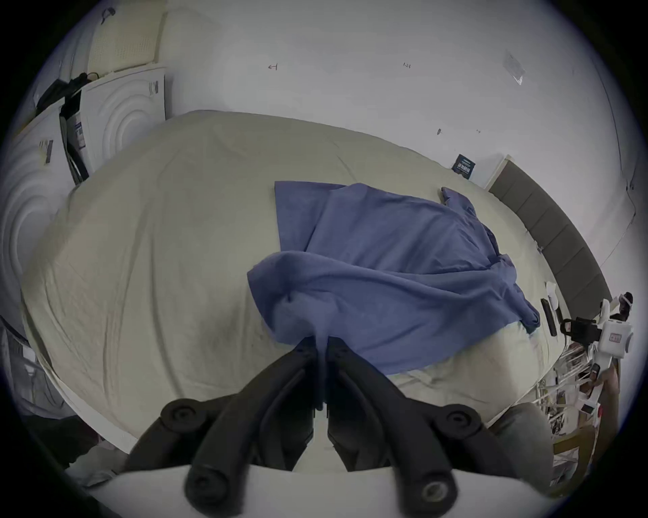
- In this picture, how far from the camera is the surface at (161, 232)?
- 208 millimeters.
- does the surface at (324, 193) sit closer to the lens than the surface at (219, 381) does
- No.
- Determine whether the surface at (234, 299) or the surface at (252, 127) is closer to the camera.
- The surface at (234, 299).
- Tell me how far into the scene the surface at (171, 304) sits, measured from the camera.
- 163 millimeters.
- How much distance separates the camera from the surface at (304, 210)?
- 292 millimeters.
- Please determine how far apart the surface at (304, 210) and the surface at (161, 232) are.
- 222 millimeters.
